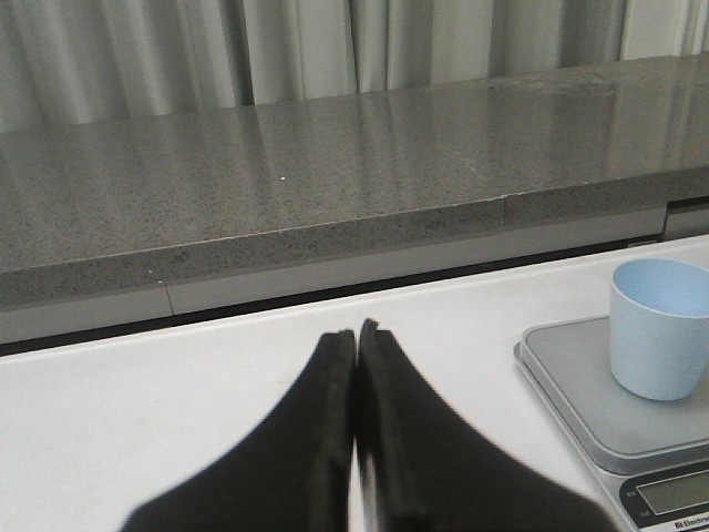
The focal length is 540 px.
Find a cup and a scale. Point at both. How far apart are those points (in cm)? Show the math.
Cup: pixel (658, 294), depth ≈ 40.4 cm
Scale: pixel (644, 448), depth ≈ 35.7 cm
Offset across the image ≈ 10.2 cm
Depth offset = 40.4 − 35.7 = 4.7 cm
Distance = √(offset across the image² + depth offset²) = √(10.2² + 4.7²) = 11.2 cm
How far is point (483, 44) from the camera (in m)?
1.164
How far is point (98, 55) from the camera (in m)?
1.031
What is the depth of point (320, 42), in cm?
109.8
